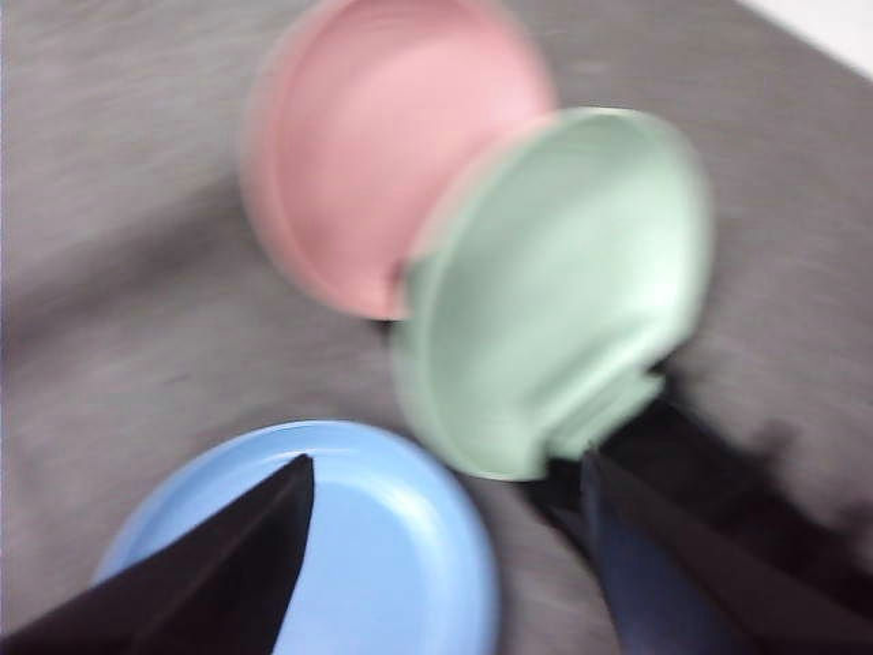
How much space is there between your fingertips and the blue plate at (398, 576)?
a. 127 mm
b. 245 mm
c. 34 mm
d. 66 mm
b.
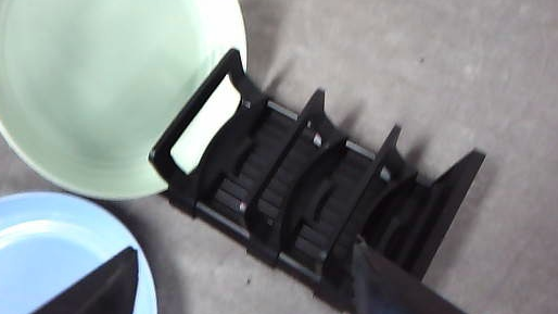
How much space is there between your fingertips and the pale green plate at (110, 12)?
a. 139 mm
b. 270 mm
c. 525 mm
b.
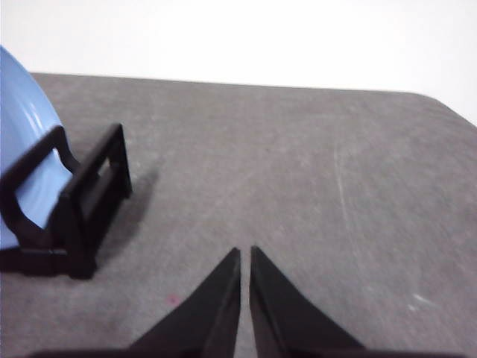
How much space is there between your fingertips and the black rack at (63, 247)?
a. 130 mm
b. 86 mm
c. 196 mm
c.
